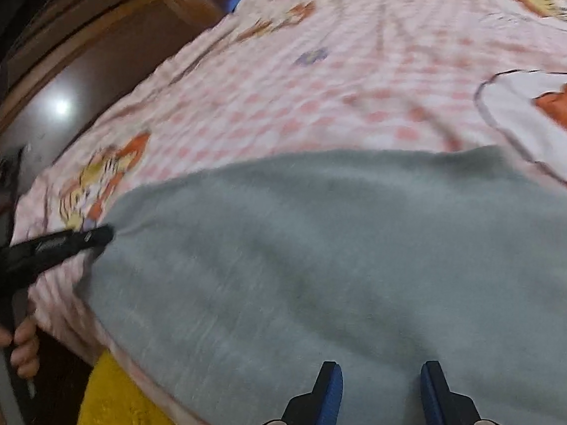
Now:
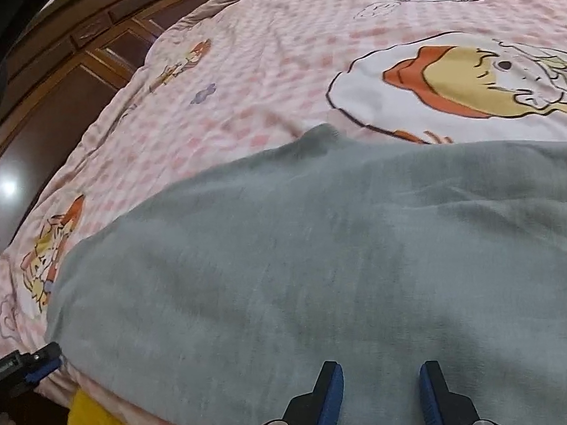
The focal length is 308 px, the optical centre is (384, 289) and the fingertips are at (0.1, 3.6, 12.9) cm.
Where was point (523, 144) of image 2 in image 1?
out of view
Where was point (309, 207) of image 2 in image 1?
[494, 245]
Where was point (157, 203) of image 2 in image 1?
[266, 171]
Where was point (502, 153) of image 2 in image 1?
out of view
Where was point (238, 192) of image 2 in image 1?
[395, 194]
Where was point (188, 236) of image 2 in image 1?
[321, 230]
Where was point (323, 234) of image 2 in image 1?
[512, 286]
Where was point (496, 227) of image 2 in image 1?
out of view
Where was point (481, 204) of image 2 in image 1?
out of view
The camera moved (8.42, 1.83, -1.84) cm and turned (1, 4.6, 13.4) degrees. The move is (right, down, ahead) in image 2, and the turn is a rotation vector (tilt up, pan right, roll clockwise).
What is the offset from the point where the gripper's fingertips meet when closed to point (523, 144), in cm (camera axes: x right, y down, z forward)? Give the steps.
In image 1: out of view, so can't triangulate
Depth by eye ≈ 14.9 cm
Right of the camera ≈ 8.0 cm
Down from the camera ≈ -8.4 cm
Offset = (right, down, depth) - fingertips = (8.0, -8.4, 14.9) - (0.1, 3.6, 12.9) = (7.9, -12.0, 2.0) cm
Would closing now pinch that exact spot? no
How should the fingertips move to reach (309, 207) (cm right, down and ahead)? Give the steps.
In image 1: (494, 245)
Lens distortion: small
Corrected for the turn = (494, 245) rotated by (-1, -4.6, -13.4) degrees = (455, 231)
Disparity in x = 455 - 309 = 146 px
Pixels from centre = 455 - 384 = 71 px
Depth = (focal length * move right - pixels from centre * move ahead) / disparity = (308 * 8.42 - 71 * (-1.84)) / 146 = (2593.36 - (-130.64)) / 146 = 2724 / 146 = 18.7 cm
Right of the camera ≈ -4.7 cm
Down from the camera ≈ -5.2 cm
Offset = (right, down, depth) - fingertips = (-4.7, -5.2, 18.7) - (0.1, 3.6, 12.9) = (-4.8, -8.8, 5.8) cm
Would closing now pinch that exact spot? no
